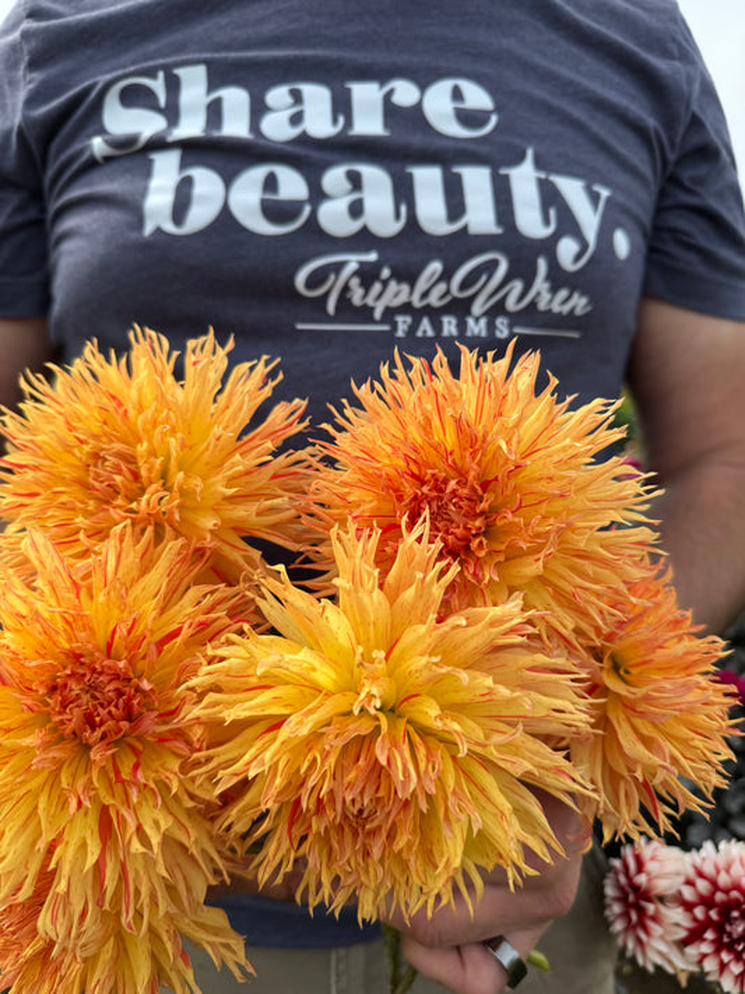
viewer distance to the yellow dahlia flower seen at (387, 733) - 22.9 inches.
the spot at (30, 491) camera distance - 26.8 inches.
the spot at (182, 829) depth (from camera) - 23.9 inches.
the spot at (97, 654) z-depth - 24.3 inches.
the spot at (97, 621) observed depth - 24.5 inches.
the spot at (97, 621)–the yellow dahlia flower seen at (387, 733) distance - 7.0 inches.
